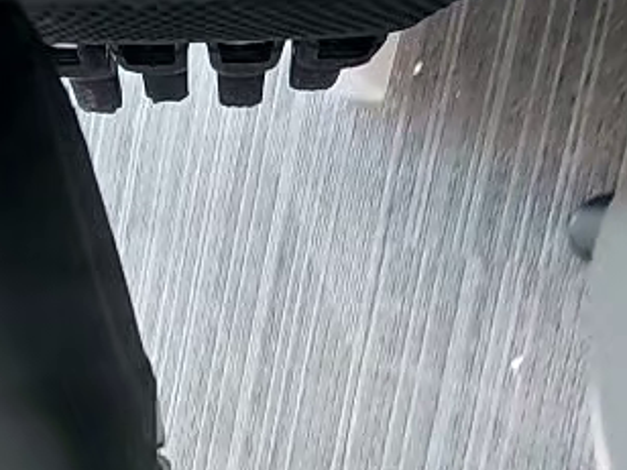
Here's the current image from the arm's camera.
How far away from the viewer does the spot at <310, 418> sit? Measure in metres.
approximately 0.681 metres
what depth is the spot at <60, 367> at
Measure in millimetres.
approximately 62 millimetres
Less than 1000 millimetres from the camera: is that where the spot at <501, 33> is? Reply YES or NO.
YES
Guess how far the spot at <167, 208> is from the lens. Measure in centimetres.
approximately 73.8 centimetres
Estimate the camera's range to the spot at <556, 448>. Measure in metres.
approximately 0.611 metres
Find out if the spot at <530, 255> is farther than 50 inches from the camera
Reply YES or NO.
NO
